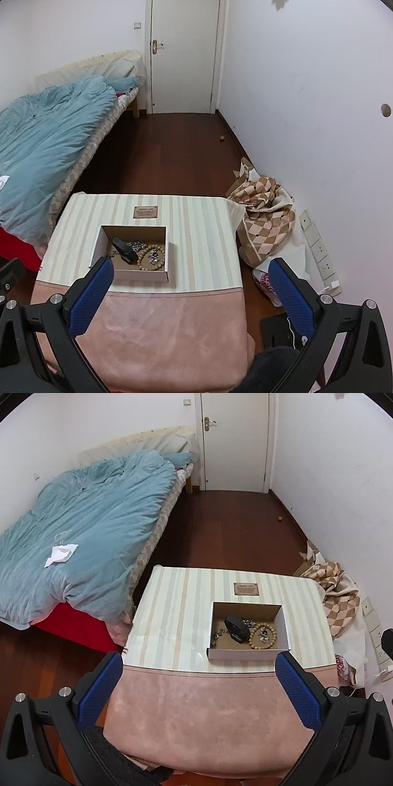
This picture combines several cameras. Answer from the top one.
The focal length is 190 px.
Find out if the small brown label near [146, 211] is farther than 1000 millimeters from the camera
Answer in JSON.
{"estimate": false}
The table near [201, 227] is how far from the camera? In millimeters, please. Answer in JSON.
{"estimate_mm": 540}
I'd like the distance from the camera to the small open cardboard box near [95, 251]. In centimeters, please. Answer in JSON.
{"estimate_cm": 38.4}
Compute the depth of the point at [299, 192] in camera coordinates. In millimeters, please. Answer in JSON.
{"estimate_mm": 868}
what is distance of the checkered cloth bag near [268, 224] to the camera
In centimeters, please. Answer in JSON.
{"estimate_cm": 86.6}
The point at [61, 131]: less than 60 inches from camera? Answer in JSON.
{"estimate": true}
